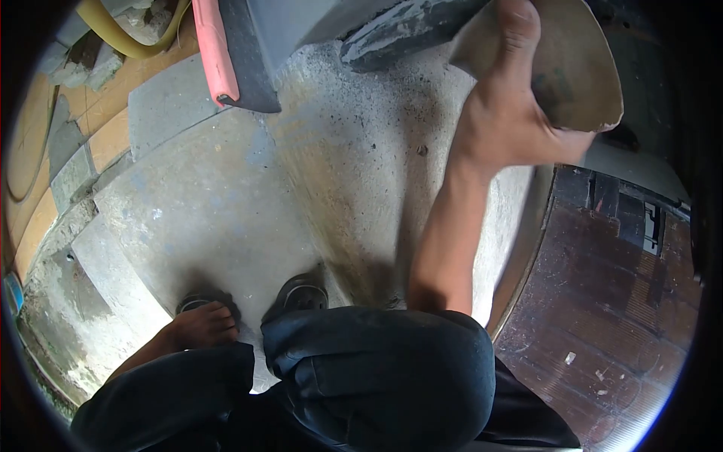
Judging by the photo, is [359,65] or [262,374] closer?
[359,65]

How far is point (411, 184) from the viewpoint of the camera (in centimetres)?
26.9

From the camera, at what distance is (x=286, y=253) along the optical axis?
42.4 centimetres

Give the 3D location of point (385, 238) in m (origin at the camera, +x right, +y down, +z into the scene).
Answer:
(0.035, 0.013, 0.273)

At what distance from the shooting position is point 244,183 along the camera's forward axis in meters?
0.344

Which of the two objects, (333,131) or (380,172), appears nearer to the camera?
(333,131)

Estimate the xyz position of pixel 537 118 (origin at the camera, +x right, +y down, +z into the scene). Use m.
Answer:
(0.098, -0.059, 0.086)

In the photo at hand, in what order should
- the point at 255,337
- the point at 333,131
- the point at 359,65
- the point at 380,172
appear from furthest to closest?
the point at 255,337 → the point at 380,172 → the point at 333,131 → the point at 359,65

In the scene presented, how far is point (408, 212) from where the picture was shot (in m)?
0.279

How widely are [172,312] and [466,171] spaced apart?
514mm

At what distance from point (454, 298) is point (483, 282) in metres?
0.302

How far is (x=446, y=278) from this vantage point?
0.702 feet

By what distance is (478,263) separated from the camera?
16.45 inches

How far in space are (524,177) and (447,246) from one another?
2.119 ft

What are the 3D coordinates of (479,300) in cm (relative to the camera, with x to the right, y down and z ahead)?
(29.8, 17.4, 48.0)

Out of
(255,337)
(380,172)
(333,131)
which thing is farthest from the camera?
(255,337)

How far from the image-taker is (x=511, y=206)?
0.575m

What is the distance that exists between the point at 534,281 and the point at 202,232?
0.777 meters

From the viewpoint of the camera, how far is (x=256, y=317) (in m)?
0.430

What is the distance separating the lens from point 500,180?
491 mm

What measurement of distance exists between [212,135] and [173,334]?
33.4cm

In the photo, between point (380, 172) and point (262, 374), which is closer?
point (380, 172)

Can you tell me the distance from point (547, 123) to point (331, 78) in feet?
0.598
